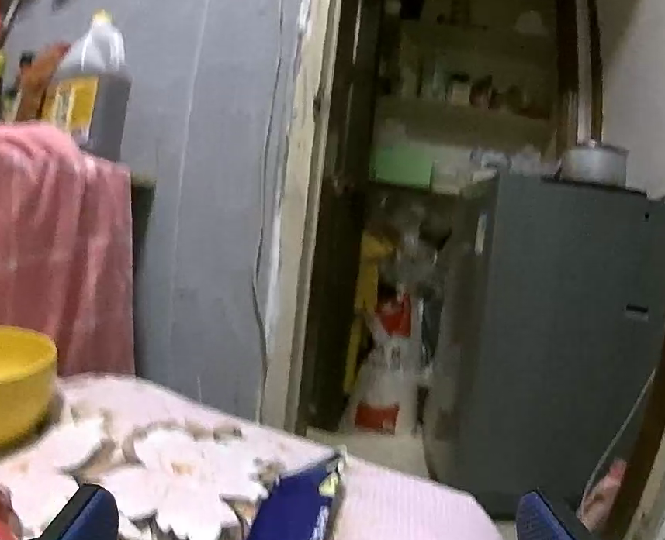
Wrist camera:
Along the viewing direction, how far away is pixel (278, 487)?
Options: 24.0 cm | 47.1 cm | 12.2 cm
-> 24.0 cm
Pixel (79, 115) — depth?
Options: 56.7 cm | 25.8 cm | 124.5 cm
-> 56.7 cm
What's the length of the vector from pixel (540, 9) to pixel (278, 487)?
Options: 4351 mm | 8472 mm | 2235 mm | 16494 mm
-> 2235 mm
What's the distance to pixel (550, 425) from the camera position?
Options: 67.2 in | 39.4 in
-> 39.4 in
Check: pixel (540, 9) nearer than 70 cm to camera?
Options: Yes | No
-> No
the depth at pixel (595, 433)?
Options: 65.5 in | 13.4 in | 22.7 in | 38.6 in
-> 38.6 in
